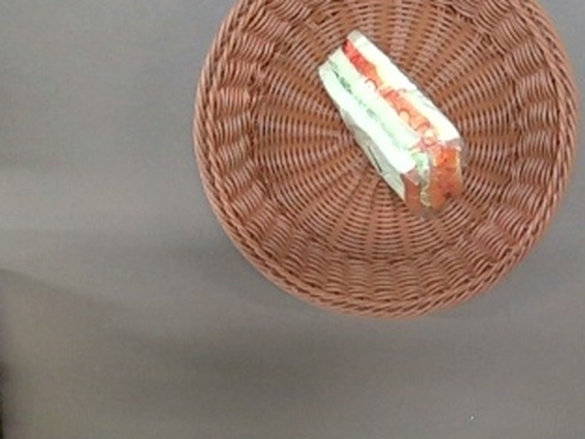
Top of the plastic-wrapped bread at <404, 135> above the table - 12.6 centimeters
